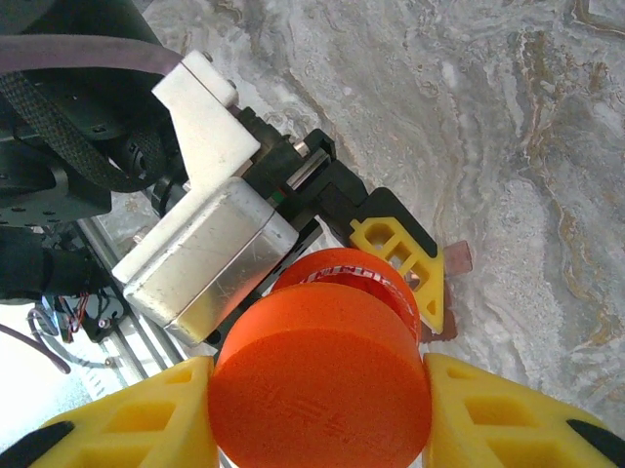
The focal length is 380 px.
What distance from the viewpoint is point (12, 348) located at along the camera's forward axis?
56.3cm

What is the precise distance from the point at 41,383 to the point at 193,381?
2.002ft

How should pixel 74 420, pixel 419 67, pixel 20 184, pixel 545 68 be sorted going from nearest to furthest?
pixel 74 420 < pixel 20 184 < pixel 545 68 < pixel 419 67

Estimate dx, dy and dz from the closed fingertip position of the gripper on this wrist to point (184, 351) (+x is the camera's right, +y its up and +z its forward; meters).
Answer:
(-0.160, -0.108, 0.372)

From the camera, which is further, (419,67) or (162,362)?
(162,362)

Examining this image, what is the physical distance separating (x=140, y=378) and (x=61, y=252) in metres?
0.196

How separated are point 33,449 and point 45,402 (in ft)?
2.007

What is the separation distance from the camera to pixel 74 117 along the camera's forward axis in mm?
139

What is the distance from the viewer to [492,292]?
0.367m

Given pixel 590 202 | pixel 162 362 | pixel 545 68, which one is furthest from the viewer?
pixel 162 362

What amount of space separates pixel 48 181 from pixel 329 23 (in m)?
0.405

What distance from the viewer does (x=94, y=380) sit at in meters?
0.505

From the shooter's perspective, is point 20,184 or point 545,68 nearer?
point 20,184

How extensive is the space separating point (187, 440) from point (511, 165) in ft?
1.310

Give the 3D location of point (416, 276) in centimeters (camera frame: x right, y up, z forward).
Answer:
(4.5, -1.9, 16.9)

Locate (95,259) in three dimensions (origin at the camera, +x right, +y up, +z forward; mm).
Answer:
(-303, -35, 525)

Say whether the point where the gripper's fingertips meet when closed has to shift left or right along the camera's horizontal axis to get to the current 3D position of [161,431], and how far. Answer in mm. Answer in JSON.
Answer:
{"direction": "left", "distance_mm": 26}

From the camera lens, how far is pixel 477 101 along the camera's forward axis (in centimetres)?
40.0

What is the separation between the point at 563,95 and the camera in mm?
373

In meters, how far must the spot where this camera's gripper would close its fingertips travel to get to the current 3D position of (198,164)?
0.062

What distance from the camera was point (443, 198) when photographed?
15.57 inches

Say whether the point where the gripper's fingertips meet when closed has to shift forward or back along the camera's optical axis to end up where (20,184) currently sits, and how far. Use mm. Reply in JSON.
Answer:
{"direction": "forward", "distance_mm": 78}

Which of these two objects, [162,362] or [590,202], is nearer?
[590,202]

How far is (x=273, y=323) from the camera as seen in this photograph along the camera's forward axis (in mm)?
77

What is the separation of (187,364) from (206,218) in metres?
0.034

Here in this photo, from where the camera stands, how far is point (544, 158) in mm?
370

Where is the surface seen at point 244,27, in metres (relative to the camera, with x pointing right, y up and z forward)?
(-0.094, 0.282, 0.515)
